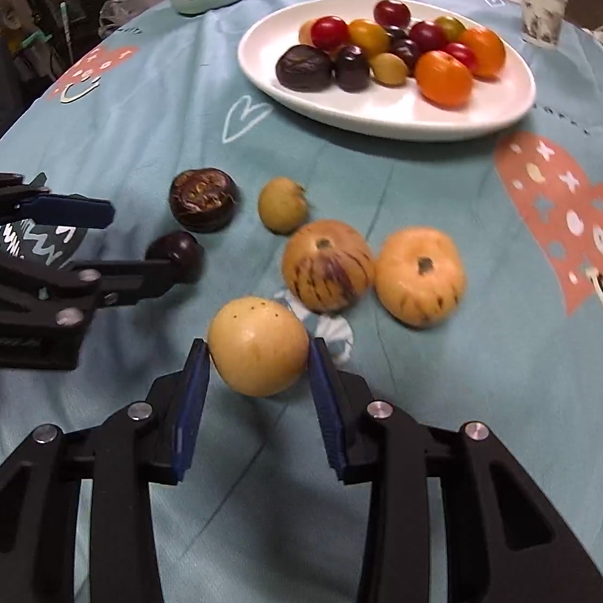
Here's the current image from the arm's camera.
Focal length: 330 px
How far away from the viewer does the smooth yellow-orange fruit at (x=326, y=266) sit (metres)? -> 0.133 metres.
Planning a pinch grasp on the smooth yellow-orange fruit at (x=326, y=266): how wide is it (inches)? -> 1.6 inches.
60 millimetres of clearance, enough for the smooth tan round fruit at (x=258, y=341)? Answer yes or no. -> Yes.
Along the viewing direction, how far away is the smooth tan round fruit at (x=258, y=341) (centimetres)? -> 10.6 centimetres.
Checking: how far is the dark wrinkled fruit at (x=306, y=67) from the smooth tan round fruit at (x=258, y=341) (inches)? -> 8.0 inches.
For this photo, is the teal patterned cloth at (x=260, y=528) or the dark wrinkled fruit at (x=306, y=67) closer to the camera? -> The teal patterned cloth.
